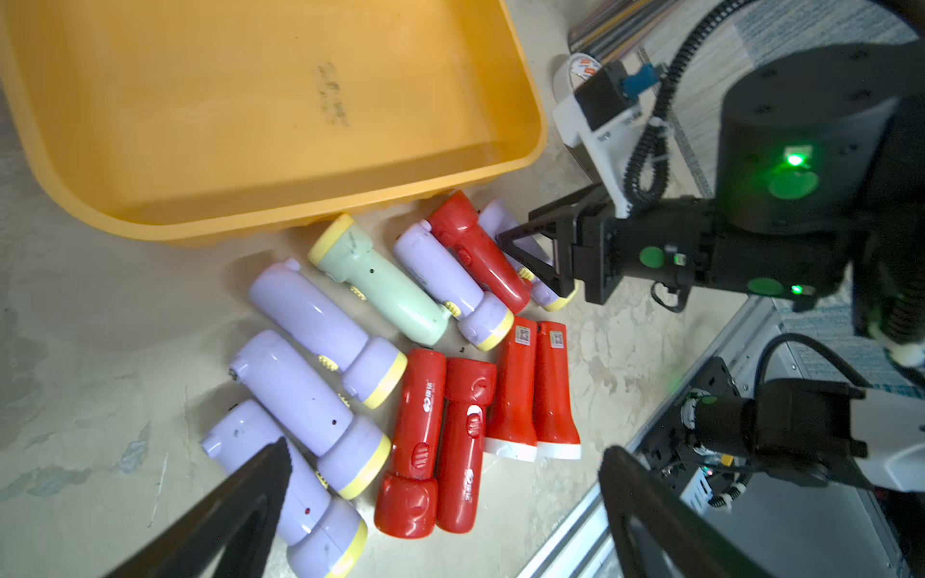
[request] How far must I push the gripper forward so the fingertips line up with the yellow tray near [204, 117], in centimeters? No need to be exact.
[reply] ~21 cm
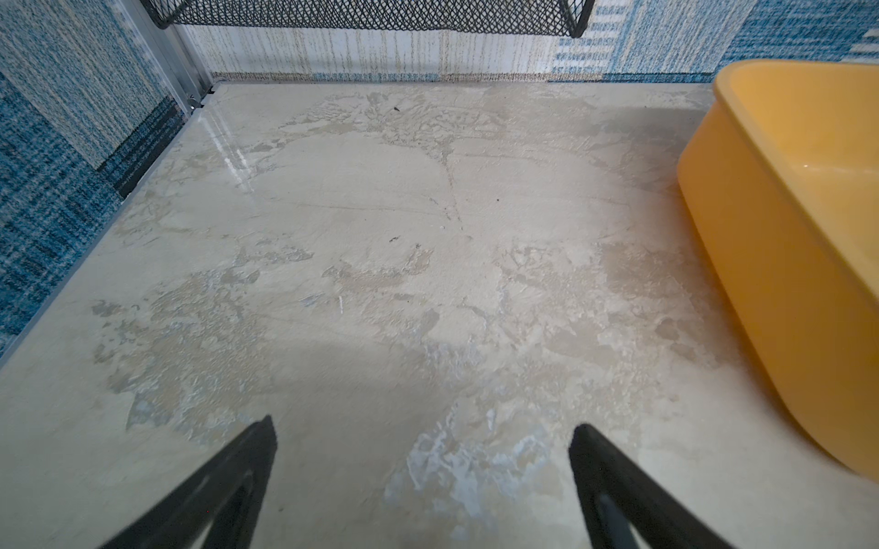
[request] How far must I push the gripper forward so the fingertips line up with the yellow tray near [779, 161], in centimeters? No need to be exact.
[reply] ~9 cm
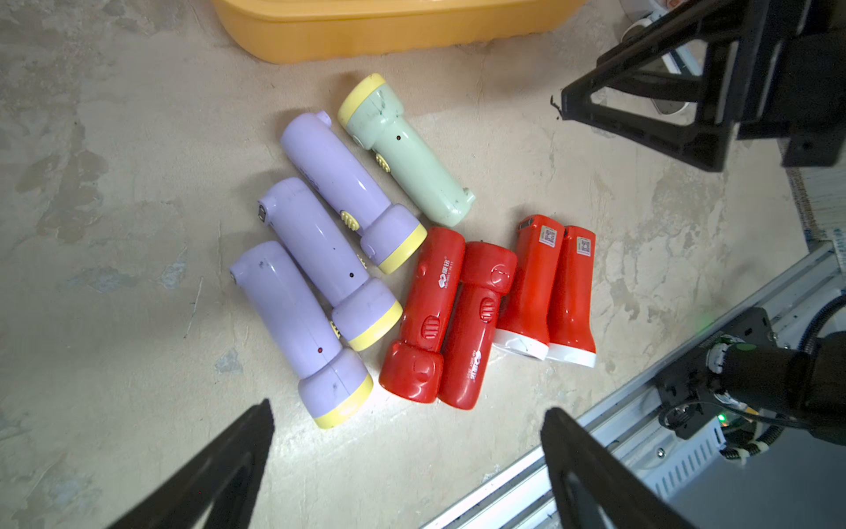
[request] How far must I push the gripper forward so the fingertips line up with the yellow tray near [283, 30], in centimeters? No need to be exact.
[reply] ~16 cm
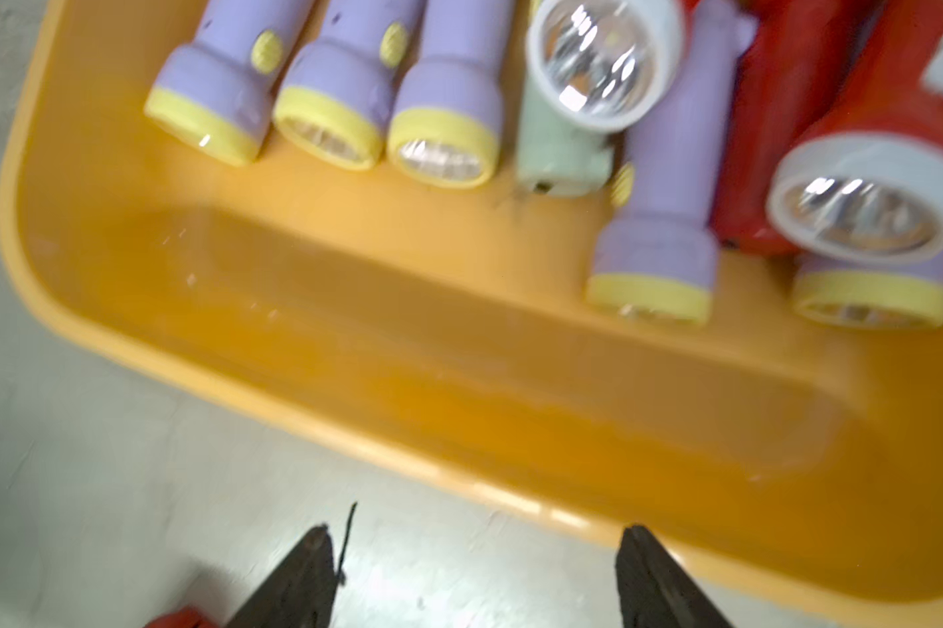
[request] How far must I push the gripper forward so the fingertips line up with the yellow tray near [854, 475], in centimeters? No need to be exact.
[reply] ~7 cm
